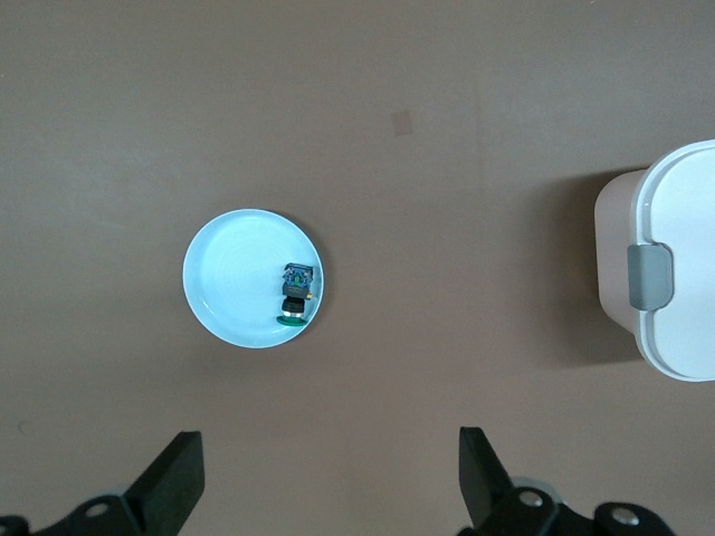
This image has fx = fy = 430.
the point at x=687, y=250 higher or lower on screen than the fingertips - higher
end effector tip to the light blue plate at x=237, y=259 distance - 44.5 centimetres
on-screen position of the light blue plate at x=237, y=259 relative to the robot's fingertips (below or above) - above
